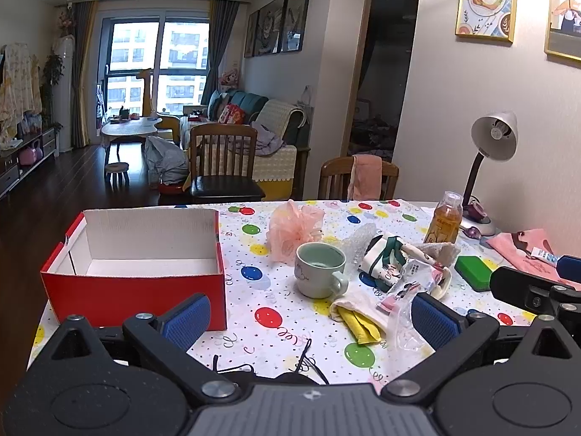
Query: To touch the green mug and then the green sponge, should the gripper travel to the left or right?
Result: right
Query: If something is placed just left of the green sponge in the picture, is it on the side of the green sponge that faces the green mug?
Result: yes
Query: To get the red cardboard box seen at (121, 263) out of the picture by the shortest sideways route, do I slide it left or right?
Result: left
